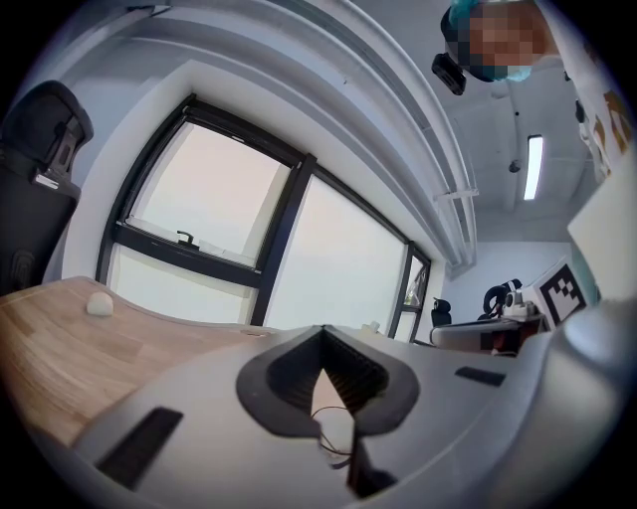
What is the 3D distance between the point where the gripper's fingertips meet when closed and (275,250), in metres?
0.736

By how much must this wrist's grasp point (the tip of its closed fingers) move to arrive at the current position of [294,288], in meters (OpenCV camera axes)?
(-0.180, 0.175, 0.864)

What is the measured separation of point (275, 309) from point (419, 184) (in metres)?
1.553

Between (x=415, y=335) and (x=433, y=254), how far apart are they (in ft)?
4.497

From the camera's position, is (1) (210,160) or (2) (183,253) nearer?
(2) (183,253)

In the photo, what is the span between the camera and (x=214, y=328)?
0.380m

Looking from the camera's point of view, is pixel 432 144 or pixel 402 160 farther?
pixel 402 160

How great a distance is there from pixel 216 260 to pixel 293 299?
0.530 m

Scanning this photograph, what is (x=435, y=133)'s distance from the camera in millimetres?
634

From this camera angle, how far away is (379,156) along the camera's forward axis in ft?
3.215

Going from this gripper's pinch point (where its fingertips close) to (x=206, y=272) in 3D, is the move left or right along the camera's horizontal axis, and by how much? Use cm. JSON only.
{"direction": "left", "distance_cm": 56.8}

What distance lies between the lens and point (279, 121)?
0.682 m

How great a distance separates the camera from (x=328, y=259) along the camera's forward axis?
112.9 centimetres

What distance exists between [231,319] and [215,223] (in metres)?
0.537

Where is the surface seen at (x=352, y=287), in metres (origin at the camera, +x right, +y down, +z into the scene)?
(0.288, 0.294, 1.288)

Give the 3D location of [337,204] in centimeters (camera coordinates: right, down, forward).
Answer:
(14.4, -40.6, 117.0)

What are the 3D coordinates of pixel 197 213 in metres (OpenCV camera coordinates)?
(-0.633, -0.214, 0.637)

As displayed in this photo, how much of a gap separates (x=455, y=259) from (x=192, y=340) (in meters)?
3.946

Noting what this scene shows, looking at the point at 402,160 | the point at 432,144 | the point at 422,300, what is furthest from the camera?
the point at 422,300

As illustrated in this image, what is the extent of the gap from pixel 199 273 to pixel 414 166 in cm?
157.0

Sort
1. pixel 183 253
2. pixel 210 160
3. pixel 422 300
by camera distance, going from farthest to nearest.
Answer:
pixel 422 300, pixel 210 160, pixel 183 253

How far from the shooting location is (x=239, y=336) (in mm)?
402

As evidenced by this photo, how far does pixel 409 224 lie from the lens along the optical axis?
1.436 meters

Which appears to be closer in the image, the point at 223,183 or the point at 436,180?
the point at 223,183

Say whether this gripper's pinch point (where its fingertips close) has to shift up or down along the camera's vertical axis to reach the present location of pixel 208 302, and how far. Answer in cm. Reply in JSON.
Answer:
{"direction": "down", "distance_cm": 20.1}

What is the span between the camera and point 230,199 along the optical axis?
2.395 ft

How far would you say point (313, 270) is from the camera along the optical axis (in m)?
1.052
